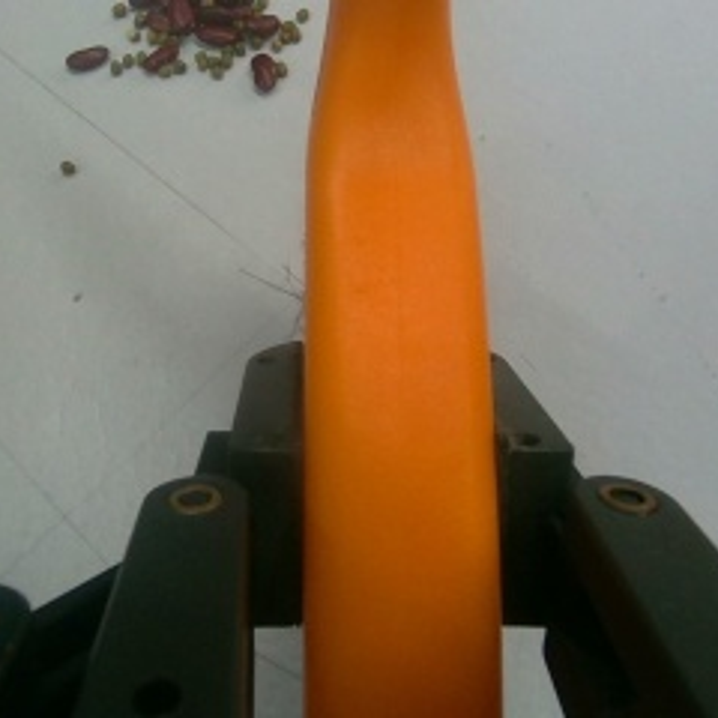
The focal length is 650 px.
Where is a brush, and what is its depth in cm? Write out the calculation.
Pixel: (399, 300)
Endpoints: (303, 359), (489, 359)
Apparent size = 489 - 303 = 186 px
True size ~ 2.2 cm
Distance = focal length * true size / apparent size = 650 * 2.2 / 186 = 7.7 cm
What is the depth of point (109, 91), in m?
0.235
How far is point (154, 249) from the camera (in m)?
0.208
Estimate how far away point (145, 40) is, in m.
0.244
